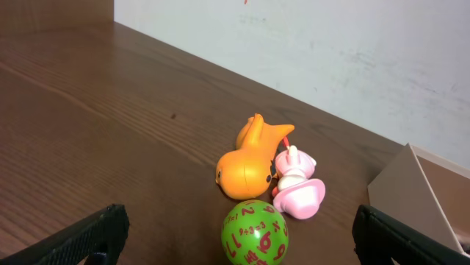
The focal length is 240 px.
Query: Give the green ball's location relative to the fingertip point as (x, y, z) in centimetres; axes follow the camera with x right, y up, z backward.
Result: [1.7, -5.9, -11.5]
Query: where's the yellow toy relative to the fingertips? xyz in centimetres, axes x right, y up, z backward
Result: [0.9, -1.6, -17.8]
